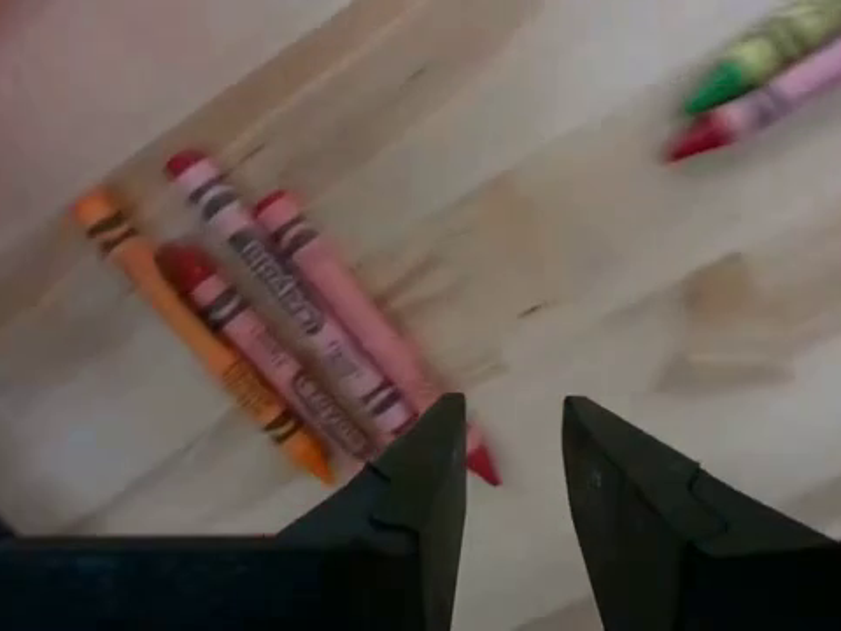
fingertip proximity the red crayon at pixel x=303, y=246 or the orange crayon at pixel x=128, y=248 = red crayon
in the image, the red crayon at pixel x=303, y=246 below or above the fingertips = above
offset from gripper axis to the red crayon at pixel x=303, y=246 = left by 0.048 m / up by 0.027 m
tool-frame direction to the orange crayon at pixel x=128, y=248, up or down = up
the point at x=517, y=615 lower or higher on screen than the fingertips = lower
